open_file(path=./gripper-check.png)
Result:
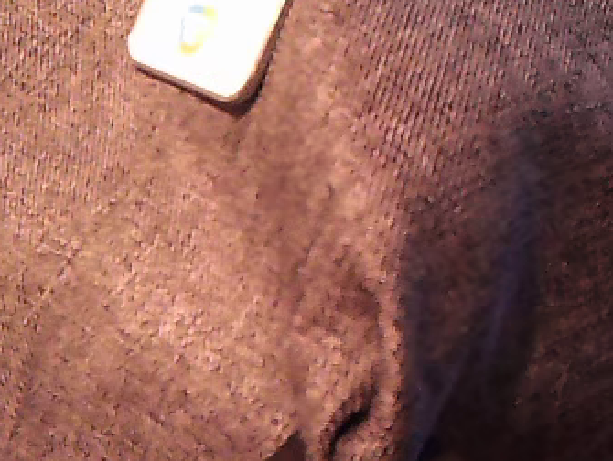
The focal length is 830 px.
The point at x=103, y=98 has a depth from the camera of 16.4 cm.
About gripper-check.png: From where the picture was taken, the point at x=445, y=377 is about 12.2 cm away.
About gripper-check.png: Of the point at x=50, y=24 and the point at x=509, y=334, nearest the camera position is the point at x=509, y=334.
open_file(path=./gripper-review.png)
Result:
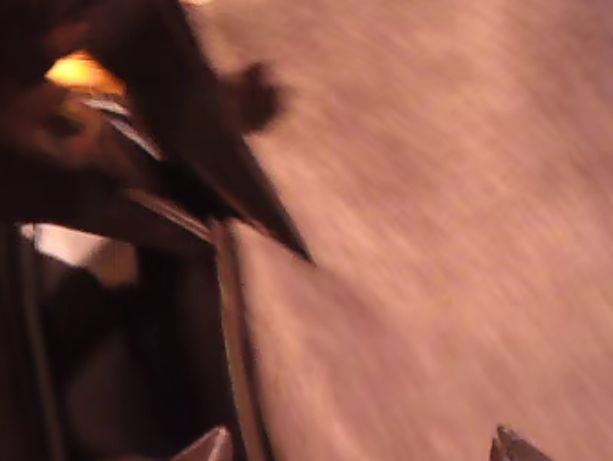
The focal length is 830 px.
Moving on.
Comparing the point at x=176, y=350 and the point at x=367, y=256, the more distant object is the point at x=176, y=350.
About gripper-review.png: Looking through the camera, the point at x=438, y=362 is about 19.9 cm away.
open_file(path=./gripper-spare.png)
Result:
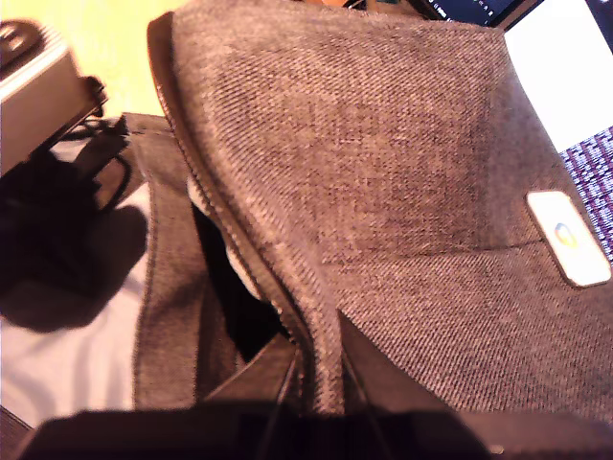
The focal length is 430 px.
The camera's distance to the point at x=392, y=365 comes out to 9.4 cm.
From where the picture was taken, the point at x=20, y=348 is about 26.1 cm away.
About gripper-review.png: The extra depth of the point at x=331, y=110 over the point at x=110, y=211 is 4.0 cm.
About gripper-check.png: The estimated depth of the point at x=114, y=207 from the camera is 15.6 cm.
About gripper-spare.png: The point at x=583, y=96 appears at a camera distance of 42.9 cm.
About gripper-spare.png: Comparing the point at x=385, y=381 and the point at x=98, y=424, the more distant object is the point at x=385, y=381.
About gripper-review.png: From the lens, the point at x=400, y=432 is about 18.7 cm away.
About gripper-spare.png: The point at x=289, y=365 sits 9.4 cm from the camera.
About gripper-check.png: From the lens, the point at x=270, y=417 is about 13.2 cm away.
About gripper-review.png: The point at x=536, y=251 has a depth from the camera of 21.2 cm.
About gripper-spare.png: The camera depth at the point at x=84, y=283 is 27.9 cm.
